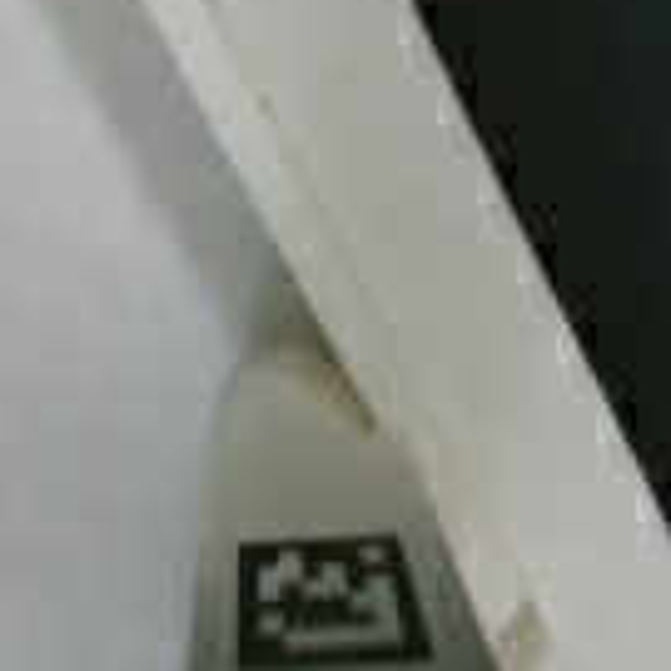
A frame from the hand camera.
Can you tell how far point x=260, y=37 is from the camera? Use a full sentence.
The distance from the camera to point x=260, y=37 is 109 mm.
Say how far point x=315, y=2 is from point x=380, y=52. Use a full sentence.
The segment joining point x=315, y=2 and point x=380, y=52 has a length of 10 mm.
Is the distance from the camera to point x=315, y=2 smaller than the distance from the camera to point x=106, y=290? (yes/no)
Yes
